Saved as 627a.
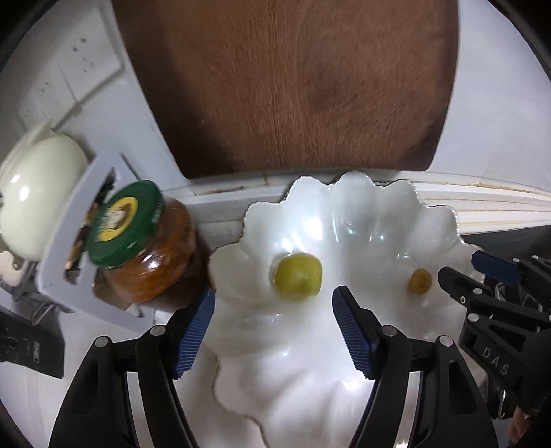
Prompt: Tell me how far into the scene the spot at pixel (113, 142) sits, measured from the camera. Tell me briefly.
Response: 19.3 cm or so.

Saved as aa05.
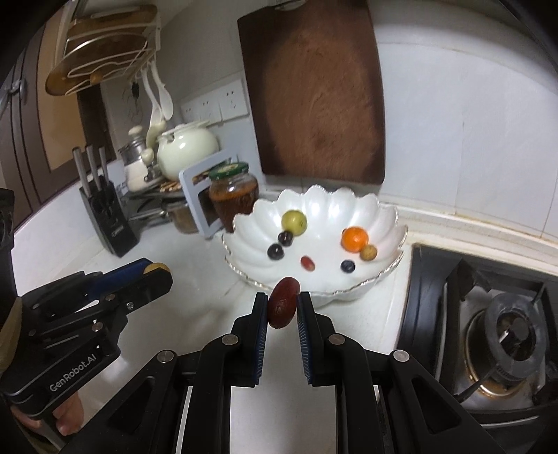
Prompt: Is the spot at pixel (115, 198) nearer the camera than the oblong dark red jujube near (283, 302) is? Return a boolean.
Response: False

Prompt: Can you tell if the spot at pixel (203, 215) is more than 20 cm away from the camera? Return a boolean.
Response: True

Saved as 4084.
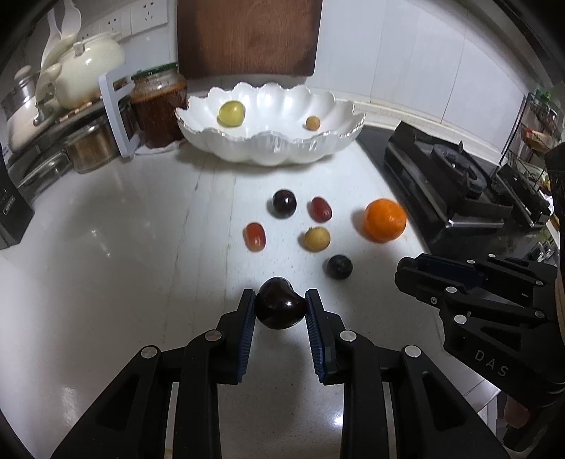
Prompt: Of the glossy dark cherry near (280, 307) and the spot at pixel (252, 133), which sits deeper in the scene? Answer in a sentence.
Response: I'd go with the spot at pixel (252, 133).

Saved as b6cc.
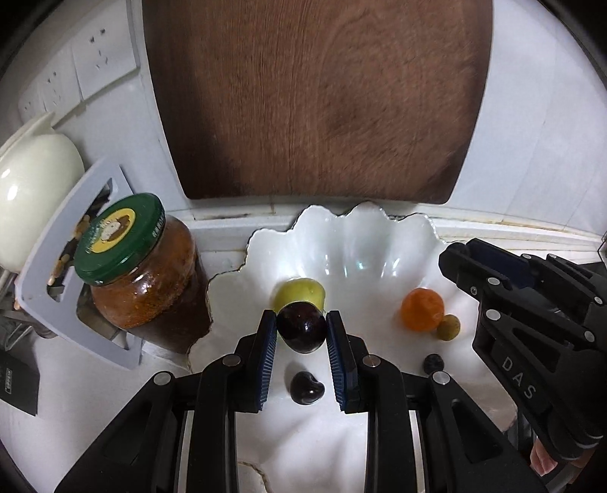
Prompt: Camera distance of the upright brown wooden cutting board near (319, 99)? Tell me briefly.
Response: Roughly 13.9 cm from the viewpoint.

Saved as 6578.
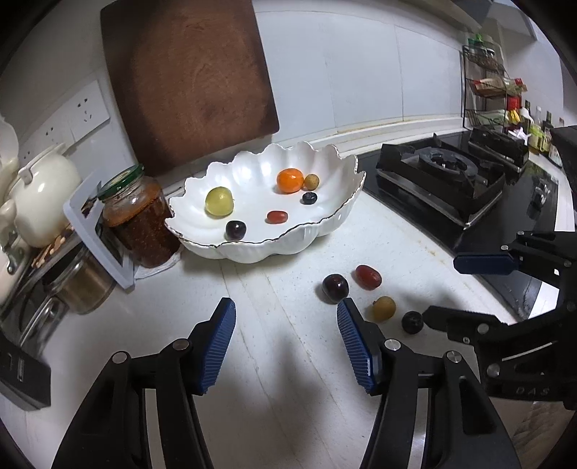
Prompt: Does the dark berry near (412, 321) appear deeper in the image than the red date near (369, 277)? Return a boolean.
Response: False

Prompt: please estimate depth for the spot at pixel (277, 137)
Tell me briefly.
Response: About 42.2 cm.

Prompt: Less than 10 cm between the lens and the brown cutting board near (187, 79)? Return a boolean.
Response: False

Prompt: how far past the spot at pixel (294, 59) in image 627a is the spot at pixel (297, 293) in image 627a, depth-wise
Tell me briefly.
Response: by 8.3 cm

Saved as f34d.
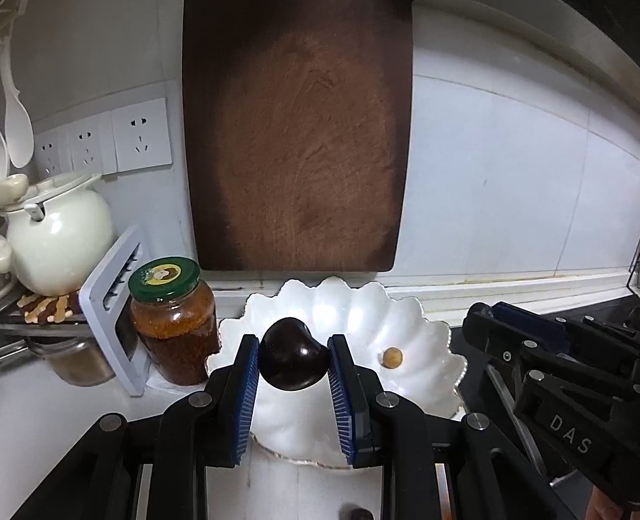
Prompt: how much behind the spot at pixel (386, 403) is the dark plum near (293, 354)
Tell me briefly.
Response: Just about 3.4 cm.

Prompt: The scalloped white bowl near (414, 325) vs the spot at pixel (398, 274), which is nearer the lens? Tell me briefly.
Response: Looks like the scalloped white bowl near (414, 325).

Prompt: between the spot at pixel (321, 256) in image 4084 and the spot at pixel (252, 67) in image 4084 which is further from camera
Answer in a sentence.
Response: That would be the spot at pixel (252, 67) in image 4084.

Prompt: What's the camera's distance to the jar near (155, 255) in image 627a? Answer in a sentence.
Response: I'd estimate 13.8 cm.

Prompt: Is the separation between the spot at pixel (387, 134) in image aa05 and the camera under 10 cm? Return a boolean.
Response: False

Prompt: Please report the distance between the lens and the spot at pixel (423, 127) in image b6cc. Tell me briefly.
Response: Maybe 14.5 cm.

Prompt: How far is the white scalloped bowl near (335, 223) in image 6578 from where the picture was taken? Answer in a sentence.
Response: The white scalloped bowl near (335, 223) in image 6578 sits about 23.6 cm away.

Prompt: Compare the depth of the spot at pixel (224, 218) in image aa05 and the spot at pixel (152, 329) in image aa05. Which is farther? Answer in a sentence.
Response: The spot at pixel (224, 218) in image aa05 lies farther out.

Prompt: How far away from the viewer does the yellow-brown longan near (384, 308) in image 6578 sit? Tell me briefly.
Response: 17.9 cm, roughly.

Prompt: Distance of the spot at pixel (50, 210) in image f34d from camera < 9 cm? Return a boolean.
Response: False

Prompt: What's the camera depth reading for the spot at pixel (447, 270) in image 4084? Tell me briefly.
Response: Around 12.0 cm.

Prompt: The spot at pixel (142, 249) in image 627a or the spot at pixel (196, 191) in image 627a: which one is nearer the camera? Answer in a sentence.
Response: That's the spot at pixel (142, 249) in image 627a.

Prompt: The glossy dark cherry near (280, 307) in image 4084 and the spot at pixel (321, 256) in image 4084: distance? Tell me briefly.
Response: Looks like 9.7 cm.

